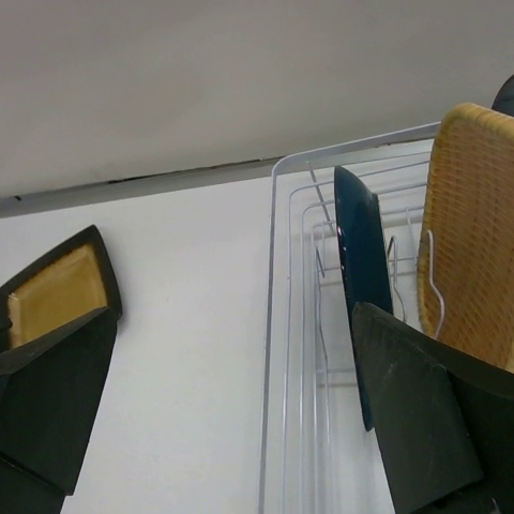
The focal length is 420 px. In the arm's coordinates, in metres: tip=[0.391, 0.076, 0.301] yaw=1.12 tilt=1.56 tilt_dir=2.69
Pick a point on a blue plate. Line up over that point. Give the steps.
Blue plate: at (359, 246)
Going straight down, the gripper lands at: (364, 477)
Error right in the picture ≈ 0.042 m
Error up in the picture ≈ 0.113 m
Picture right, in the arm's axes = (cos(yaw), sin(yaw)) = (cos(1.12), sin(1.12)) = (0.436, 0.900)
Picture up, in the arm's axes = (-sin(yaw), cos(yaw)) = (-0.900, 0.436)
Move = error right × picture right + error up × picture up = 0.042 × (0.436, 0.900) + 0.113 × (-0.900, 0.436) = (-0.083, 0.087) m
Target = tip + move = (0.391, 0.076) + (-0.083, 0.087) = (0.308, 0.163) m
Distance to move = √((-0.083)² + 0.087²) = 0.120 m
Already lined up (within 0.02 m)? 0.120 ≥ 0.02, so no
